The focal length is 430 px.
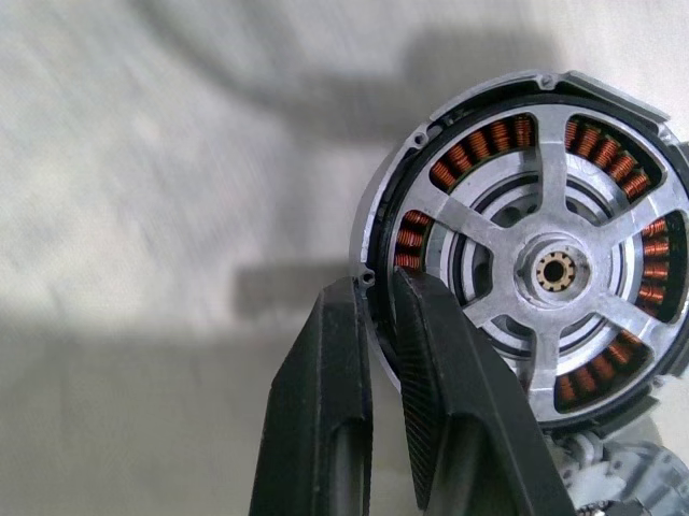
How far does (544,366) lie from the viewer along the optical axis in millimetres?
108

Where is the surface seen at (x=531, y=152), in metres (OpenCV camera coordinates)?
(0.048, -0.027, 0.106)

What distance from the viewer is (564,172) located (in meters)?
0.103

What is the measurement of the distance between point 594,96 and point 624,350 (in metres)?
0.067

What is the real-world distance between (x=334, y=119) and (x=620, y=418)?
0.113 m

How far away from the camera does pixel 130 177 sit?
0.118 meters

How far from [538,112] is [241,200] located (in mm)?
81

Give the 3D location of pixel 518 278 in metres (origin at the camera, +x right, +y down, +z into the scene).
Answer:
(0.044, 0.005, 0.105)

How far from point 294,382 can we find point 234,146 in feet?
0.259

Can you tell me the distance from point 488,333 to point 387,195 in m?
0.044

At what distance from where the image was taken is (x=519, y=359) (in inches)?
4.34

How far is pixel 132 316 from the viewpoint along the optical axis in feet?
0.399

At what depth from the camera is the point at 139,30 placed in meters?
0.115

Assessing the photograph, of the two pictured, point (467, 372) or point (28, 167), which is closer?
point (467, 372)

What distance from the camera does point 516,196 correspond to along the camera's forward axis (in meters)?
0.109

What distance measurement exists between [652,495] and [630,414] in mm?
21

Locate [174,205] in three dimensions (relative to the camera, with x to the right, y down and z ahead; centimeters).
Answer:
(-4.7, -1.5, 12.0)

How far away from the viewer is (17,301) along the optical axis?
0.384 feet

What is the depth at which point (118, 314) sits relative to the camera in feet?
0.397
